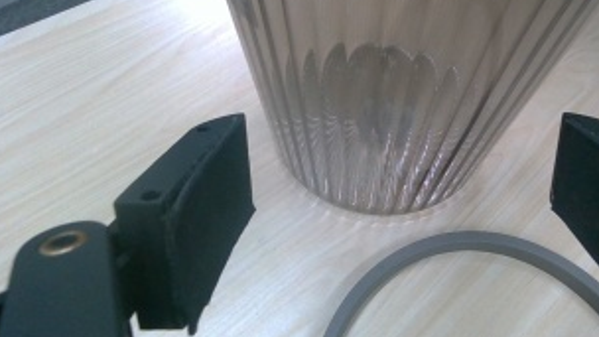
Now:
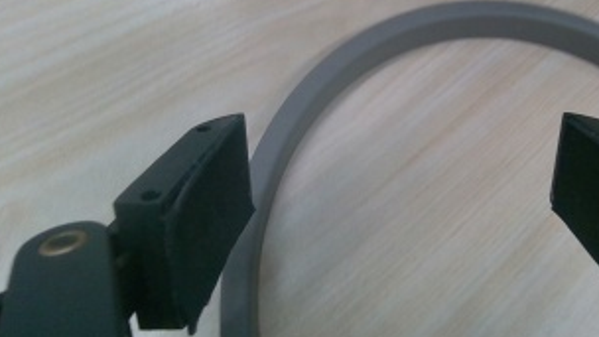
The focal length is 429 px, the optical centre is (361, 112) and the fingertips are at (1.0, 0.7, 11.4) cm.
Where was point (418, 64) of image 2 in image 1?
[410, 276]
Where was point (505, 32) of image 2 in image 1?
[466, 245]
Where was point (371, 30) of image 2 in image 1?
[381, 254]
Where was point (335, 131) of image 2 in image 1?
[360, 332]
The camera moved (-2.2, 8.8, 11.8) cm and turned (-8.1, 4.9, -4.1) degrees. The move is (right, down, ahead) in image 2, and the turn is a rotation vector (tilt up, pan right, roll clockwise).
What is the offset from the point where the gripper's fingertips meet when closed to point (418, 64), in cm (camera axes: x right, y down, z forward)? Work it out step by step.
In image 1: (410, 276)
Lens distortion: small
With the camera's turn undone = (410, 276) rotated by (8.1, -4.9, 4.1) degrees = (363, 211)
Disparity in y = 211 - 64 = 147 px
Pixels from centre = 211 - 112 = 99 px
Depth = (focal length × move down - pixels from centre × move ahead) / disparity = (429 × 8.8 - 99 × 11.8) / 147 = (3775.2 - 1168.2) / 147 = 2607 / 147 = 17.7 cm
Right of the camera = (x - centre x) × depth / focal length = (418 - 361) × 17.7 / 429 = 2.4 cm
Down from the camera = (y - centre y) × depth / focal length = (64 - 112) × 17.7 / 429 = -2.0 cm
From the fingertips = (right, down, depth) - fingertips = (2.4, -2.0, 17.7) - (1.0, 0.7, 11.4) = (1.4, -2.7, 6.3) cm
Is that point where the fingertips would close? no
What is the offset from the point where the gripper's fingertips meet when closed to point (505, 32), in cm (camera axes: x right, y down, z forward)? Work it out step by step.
In image 1: (466, 245)
Lens distortion: small
With the camera's turn undone = (466, 245) rotated by (8.1, -4.9, 4.1) degrees = (418, 185)
Disparity in y = 185 - 32 = 153 px
Pixels from centre = 185 - 112 = 73 px
Depth = (focal length × move down - pixels from centre × move ahead) / disparity = (429 × 8.8 - 73 × 11.8) / 153 = (3775.2 - 861.4) / 153 = 2913.8 / 153 = 19.0 cm
Right of the camera = (x - centre x) × depth / focal length = (505 - 361) × 19.0 / 429 = 6.4 cm
Down from the camera = (y - centre y) × depth / focal length = (32 - 112) × 19.0 / 429 = -3.5 cm
From the fingertips = (right, down, depth) - fingertips = (6.4, -3.5, 19.0) - (1.0, 0.7, 11.4) = (5.4, -4.2, 7.6) cm
Is that point where the fingertips would close? no
